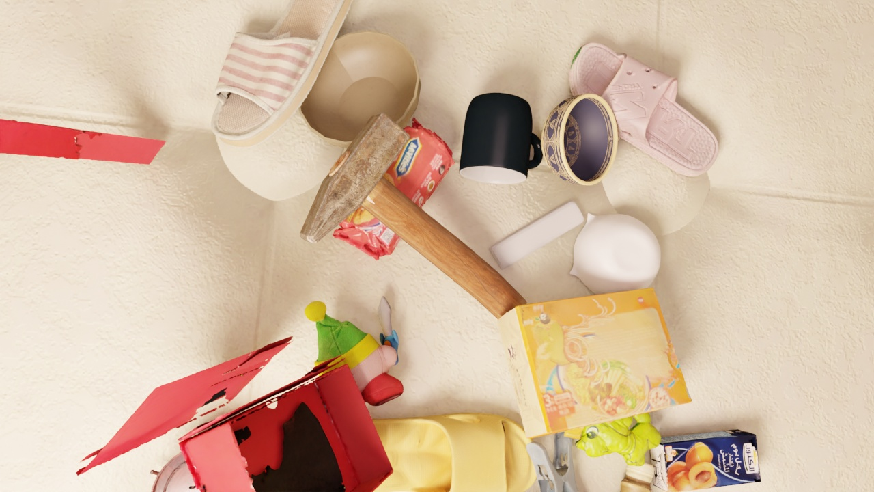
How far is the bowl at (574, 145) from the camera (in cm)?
80.0
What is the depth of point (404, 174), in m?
0.723
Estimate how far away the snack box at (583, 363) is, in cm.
74.8
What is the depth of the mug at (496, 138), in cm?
79.1
